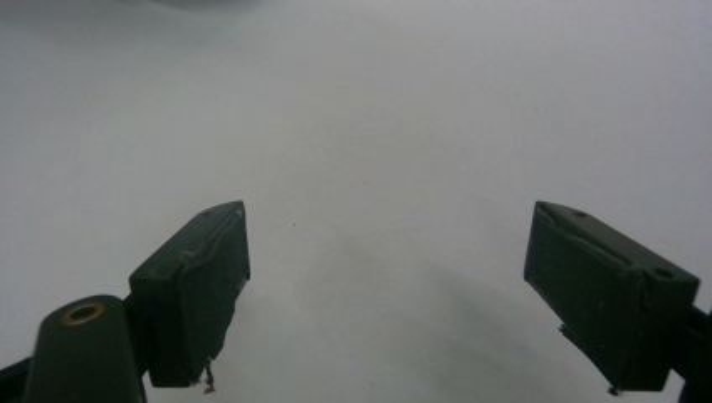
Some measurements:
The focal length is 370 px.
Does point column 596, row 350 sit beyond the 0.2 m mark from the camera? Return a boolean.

False

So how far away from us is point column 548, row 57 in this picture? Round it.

Around 0.19 m

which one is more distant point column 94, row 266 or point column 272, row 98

Point column 272, row 98

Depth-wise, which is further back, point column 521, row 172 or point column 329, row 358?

Point column 521, row 172

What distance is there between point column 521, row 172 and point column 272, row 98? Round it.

Around 0.11 m

